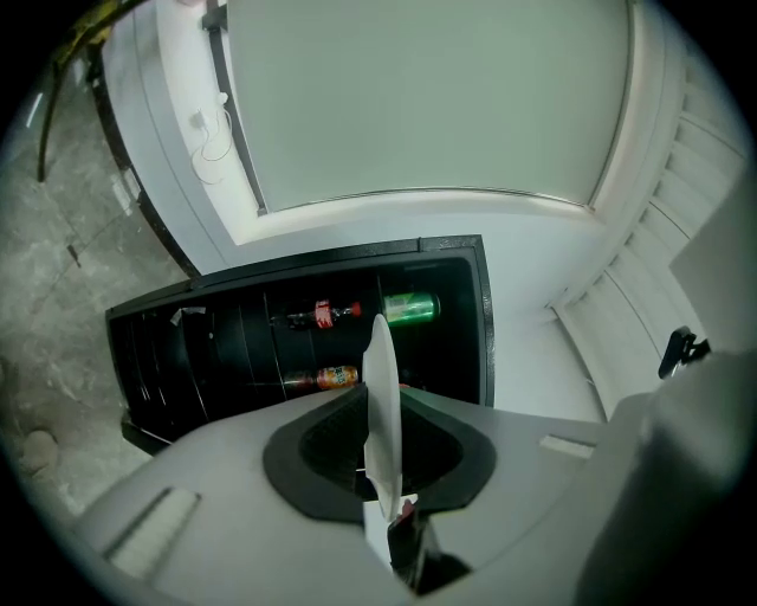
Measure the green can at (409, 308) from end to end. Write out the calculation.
Actual size ≈ 10.8 cm
Edges: (384, 312), (439, 304)
Size in pixels = sqrt((439 - 384)^2 + (312 - 304)^2) = 56 px
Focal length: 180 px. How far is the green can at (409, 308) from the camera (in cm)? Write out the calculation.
Distance = focal length * actual size / size in pixels = 180 * 10.8 / 56 = 34.7 cm
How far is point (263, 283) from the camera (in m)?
0.237
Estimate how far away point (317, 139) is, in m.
0.493
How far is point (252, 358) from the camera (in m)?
0.464
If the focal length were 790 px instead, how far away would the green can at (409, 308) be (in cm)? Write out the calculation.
Distance = focal length * actual size / size in pixels = 790 * 10.8 / 56 = 152.4 cm
